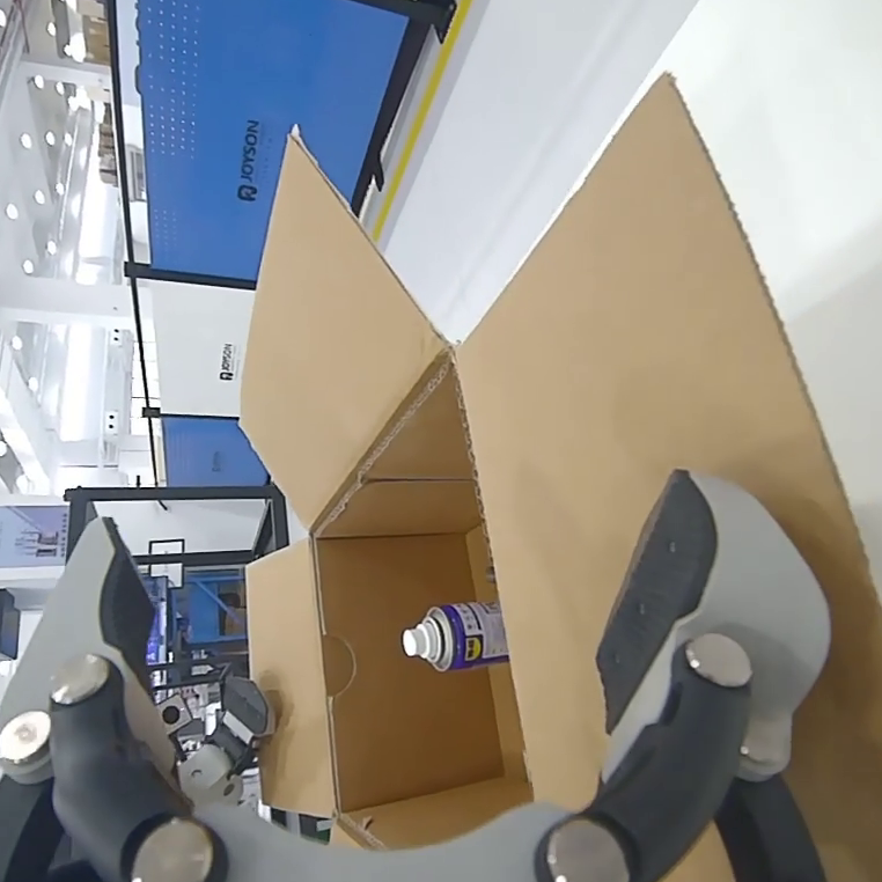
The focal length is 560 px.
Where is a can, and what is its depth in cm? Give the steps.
Pixel: (460, 637)
Edge pixels: (447, 604), (458, 670)
Size in pixels = sqrt((458 - 447)^2 + (670 - 604)^2) = 67 px
Physical size ≈ 4.3 cm
Depth = focal length * physical size / size in pixels = 560 * 4.3 / 67 = 35.9 cm
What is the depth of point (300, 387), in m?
0.351
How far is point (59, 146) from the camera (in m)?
5.494
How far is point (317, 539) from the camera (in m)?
0.484
